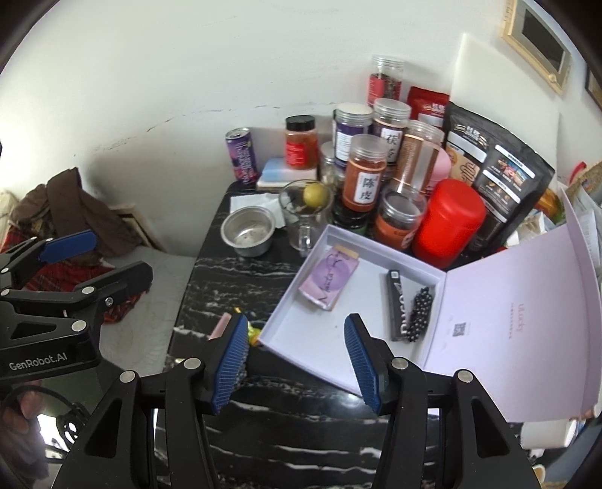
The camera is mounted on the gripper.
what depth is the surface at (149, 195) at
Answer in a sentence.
The surface at (149, 195) lies at roughly 65.5 centimetres from the camera.
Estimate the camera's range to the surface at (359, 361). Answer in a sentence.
In camera coordinates, the surface at (359, 361) has a depth of 9.0 centimetres.
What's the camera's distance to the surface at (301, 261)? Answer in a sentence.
The distance from the camera to the surface at (301, 261) comes out to 42.1 centimetres.
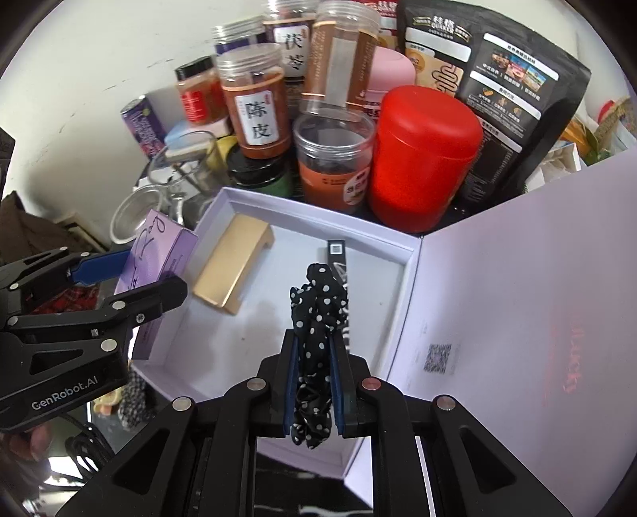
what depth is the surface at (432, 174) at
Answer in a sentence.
The surface at (432, 174) lies at roughly 18.9 centimetres from the camera.
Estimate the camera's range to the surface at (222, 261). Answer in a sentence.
In camera coordinates, the surface at (222, 261) has a depth of 23.6 centimetres.
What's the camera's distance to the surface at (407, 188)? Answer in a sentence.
The distance from the camera to the surface at (407, 188) comes out to 21.8 centimetres.
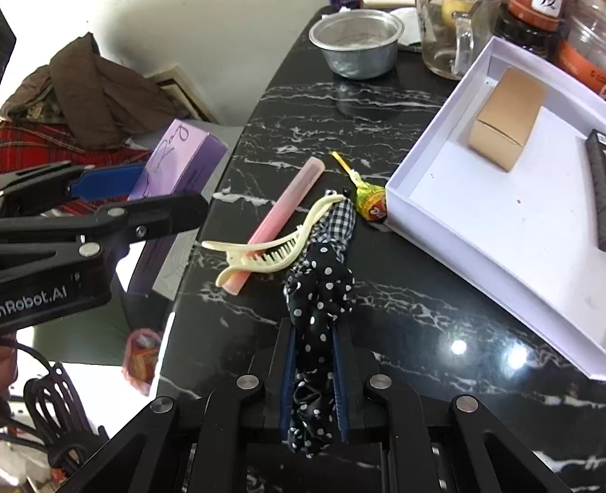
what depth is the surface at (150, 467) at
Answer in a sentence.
The surface at (150, 467) lies at roughly 4.1 centimetres from the camera.
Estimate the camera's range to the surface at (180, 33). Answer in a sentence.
In camera coordinates, the surface at (180, 33) has a depth of 48.9 centimetres.
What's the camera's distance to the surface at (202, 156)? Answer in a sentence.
The distance from the camera to the surface at (202, 156) comes out to 11.9 centimetres.
